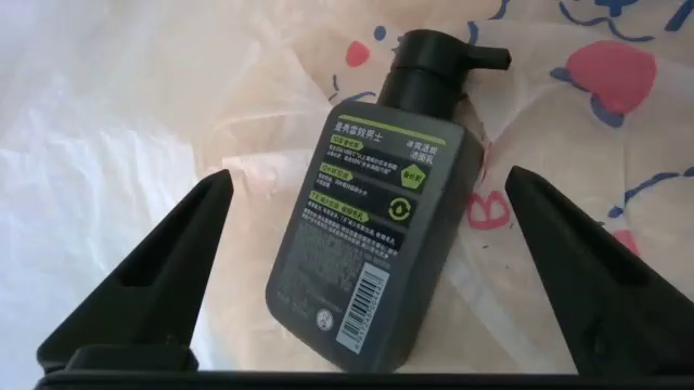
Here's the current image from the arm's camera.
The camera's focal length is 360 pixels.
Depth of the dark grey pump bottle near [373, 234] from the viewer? Depth: 5.5 inches.
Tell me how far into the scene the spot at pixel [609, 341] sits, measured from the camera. It's 2.8 inches away.
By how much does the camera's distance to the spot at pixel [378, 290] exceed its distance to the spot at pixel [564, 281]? The gap is 1.7 inches.
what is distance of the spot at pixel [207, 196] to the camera Close to 4.1 inches.
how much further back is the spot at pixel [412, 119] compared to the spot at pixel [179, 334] 2.2 inches, approximately.
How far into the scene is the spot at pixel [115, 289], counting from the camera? It's about 2.9 inches away.
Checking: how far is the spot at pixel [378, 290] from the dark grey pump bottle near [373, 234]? Approximately 0.8 inches.
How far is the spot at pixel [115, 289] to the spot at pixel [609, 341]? Somewhere around 4.1 inches.
